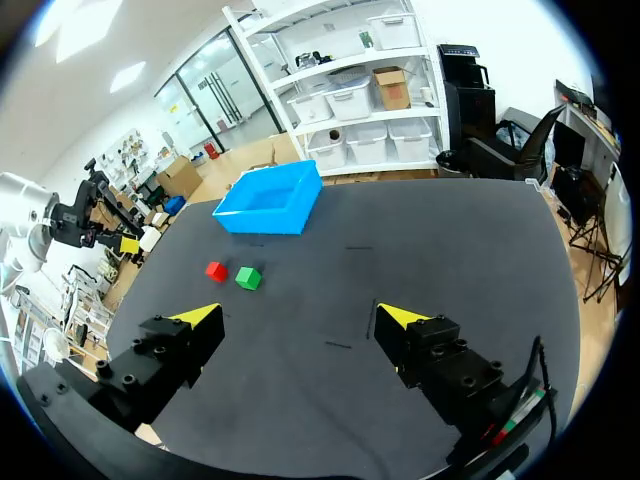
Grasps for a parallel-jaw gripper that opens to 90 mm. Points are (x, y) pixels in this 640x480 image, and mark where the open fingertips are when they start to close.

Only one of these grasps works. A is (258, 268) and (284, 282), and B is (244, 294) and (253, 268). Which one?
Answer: B

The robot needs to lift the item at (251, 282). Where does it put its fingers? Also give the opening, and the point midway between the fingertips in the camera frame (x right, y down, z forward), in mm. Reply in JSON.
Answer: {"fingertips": [[238, 293], [255, 266]], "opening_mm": 62, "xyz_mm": [-114, 87, 377]}

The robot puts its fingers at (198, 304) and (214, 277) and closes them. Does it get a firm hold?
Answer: No

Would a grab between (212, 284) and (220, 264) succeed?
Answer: Yes

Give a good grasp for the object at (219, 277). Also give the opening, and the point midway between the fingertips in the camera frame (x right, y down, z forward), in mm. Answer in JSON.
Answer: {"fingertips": [[211, 283], [226, 263]], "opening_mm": 56, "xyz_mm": [-189, 86, 419]}

